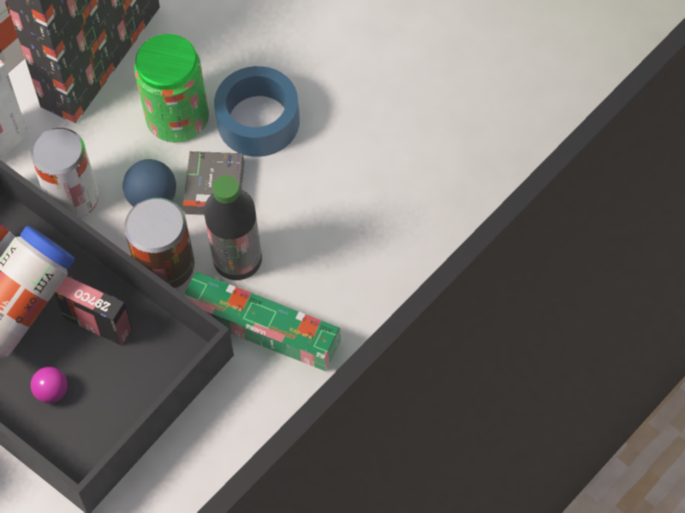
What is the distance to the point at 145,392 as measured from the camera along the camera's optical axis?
88.91 inches

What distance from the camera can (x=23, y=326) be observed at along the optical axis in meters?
2.21

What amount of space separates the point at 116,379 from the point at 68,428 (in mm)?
83

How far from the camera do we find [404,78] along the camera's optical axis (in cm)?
245.6

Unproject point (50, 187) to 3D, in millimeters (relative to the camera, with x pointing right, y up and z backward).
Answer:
(-355, 84, -2300)

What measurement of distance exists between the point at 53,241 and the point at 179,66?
10.68 inches

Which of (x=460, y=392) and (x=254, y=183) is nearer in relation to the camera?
(x=460, y=392)

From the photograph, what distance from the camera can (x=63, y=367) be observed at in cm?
227.6

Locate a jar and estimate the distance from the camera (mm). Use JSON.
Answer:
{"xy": [171, 88], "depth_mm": 2307}

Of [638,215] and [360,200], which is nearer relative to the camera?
[638,215]

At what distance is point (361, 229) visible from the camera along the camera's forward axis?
7.727 feet

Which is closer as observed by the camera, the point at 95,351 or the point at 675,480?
the point at 95,351

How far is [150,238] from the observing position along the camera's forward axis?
2.23 m

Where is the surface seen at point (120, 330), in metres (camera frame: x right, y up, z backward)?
(-0.265, -0.088, -2.260)

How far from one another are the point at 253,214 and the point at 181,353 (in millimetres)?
198

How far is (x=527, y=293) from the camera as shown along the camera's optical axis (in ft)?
6.74

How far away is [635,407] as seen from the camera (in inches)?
118.93

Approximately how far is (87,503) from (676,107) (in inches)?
31.44
